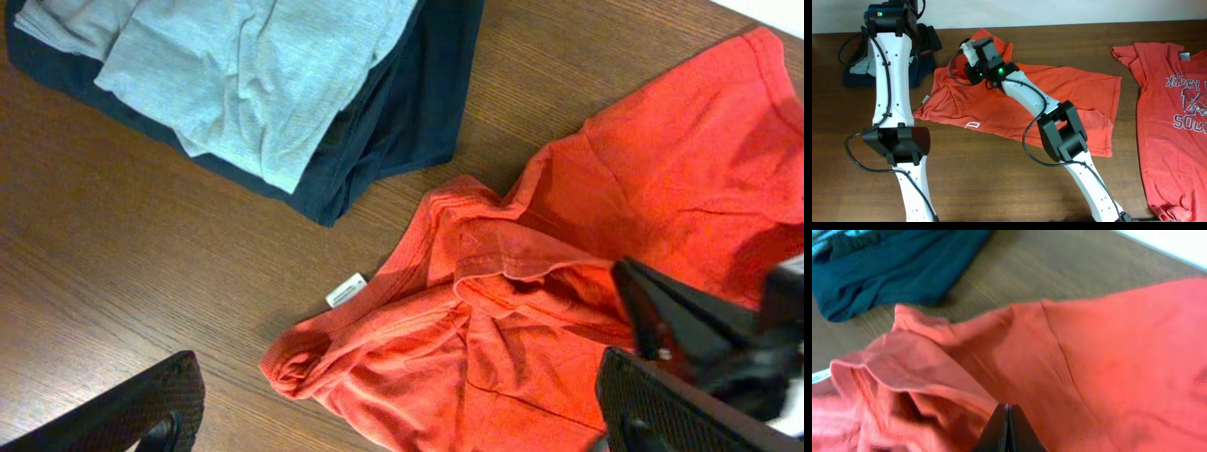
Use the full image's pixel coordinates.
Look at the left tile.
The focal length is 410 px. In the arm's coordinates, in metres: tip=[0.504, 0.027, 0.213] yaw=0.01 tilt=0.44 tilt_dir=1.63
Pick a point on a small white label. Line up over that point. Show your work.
Small white label: at (346, 292)
Spot straight below the gripper: (408, 266)
Error right in the picture ~ -0.048 m
Error up in the picture ~ -0.022 m
Picture right, in the arm's axes = (cos(yaw), sin(yaw)) = (cos(0.01), sin(0.01)) = (1.000, 0.010)
Picture up, in the arm's axes = (-sin(yaw), cos(yaw)) = (-0.010, 1.000)
Move = error right * picture right + error up * picture up = -0.048 * (1.000, 0.010) + (-0.022) * (-0.010, 1.000) = (-0.048, -0.022) m
Goal = tip + move = (0.504, 0.027) + (-0.048, -0.022) = (0.456, 0.005) m
Distance to move = sqrt((-0.048)**2 + (-0.022)**2) = 0.053 m
Lined up before moving (within 0.02 m)? 0.053 >= 0.02, so no
